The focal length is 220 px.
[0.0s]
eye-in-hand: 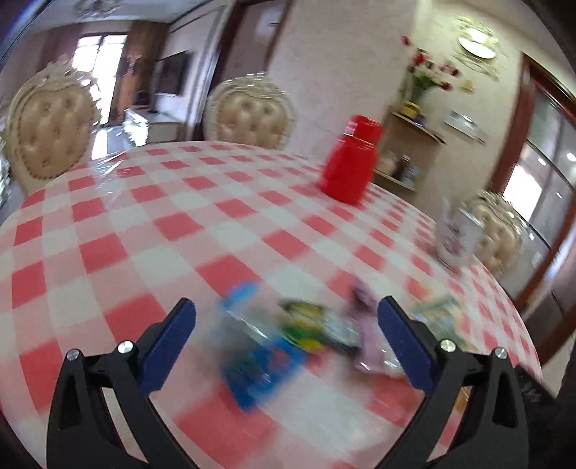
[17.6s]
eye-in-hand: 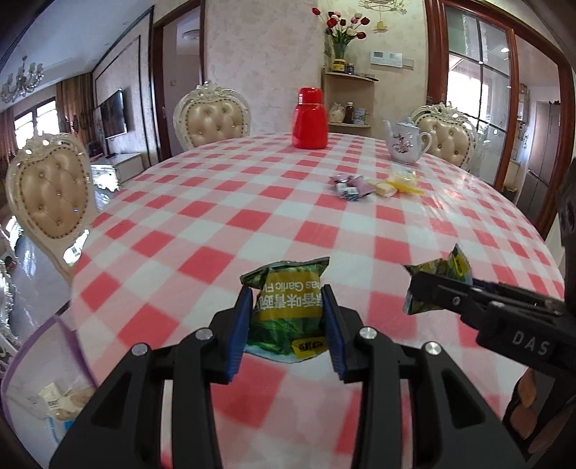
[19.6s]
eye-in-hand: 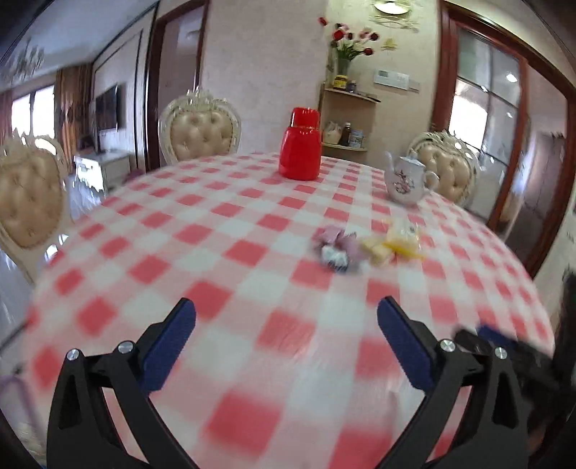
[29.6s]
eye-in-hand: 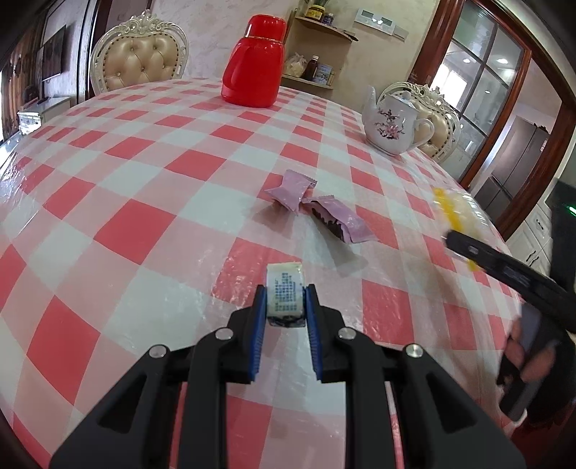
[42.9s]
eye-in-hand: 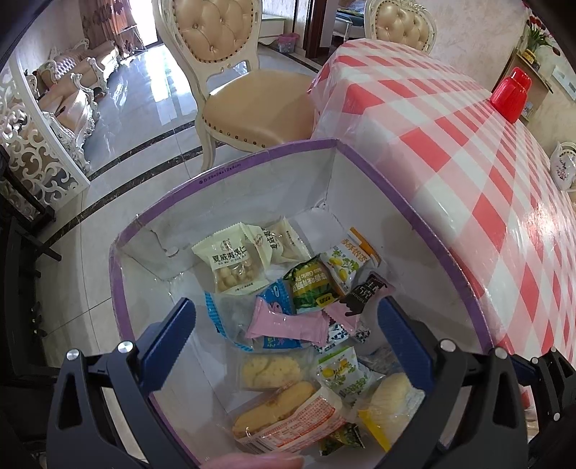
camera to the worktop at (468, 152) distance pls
215 mm

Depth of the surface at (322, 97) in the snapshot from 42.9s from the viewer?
359 mm

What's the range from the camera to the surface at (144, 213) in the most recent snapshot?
164 mm

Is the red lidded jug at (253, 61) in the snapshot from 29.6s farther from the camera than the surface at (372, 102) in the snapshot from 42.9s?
Yes

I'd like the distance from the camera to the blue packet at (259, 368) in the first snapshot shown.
131 mm

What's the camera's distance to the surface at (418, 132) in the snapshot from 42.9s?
210 mm

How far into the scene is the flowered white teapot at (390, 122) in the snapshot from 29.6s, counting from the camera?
412 mm

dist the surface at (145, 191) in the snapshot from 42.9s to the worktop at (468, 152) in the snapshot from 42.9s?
1342 mm

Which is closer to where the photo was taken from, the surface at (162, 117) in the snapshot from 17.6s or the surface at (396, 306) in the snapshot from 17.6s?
The surface at (396, 306) in the snapshot from 17.6s

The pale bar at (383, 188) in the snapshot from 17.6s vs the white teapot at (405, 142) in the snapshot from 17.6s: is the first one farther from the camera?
No

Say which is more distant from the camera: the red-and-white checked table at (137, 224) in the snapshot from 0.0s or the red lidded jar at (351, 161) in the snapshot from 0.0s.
The red lidded jar

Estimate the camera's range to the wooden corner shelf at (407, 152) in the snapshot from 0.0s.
1160 mm

